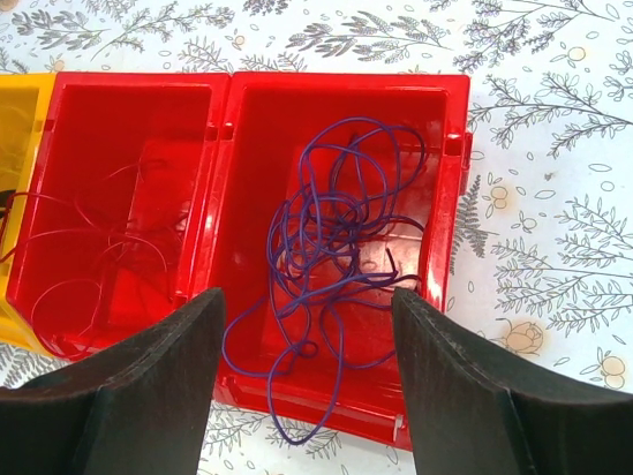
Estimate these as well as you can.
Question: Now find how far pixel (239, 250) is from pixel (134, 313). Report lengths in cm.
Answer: 12 cm

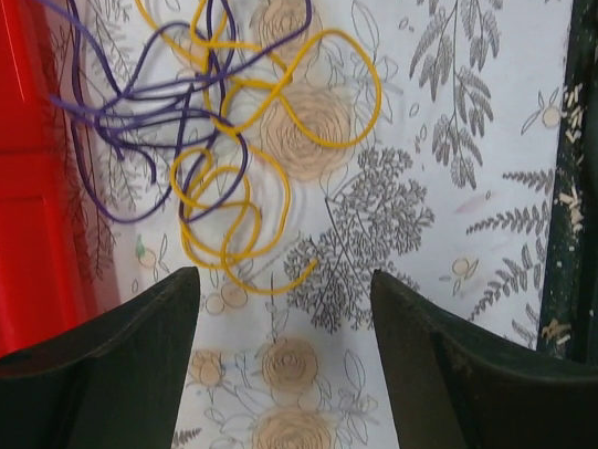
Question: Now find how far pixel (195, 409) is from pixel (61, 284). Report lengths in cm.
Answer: 9 cm

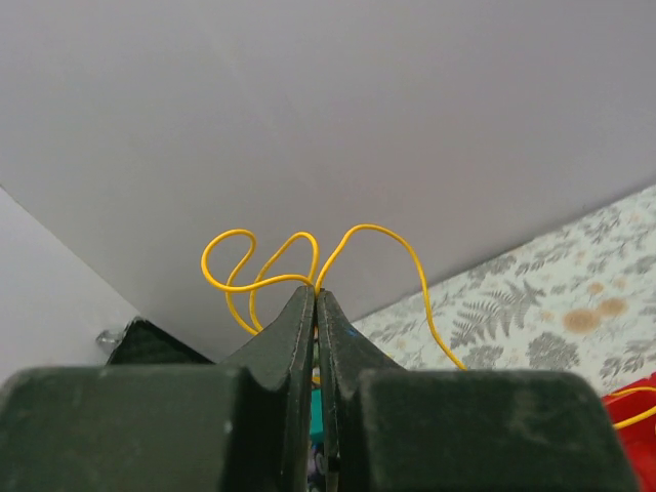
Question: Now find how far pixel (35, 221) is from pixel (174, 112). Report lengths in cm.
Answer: 28 cm

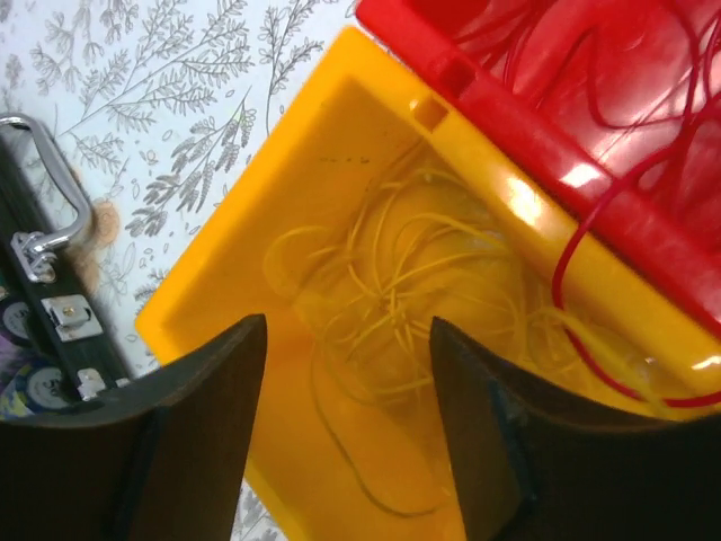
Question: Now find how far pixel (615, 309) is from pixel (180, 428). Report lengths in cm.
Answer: 9 cm

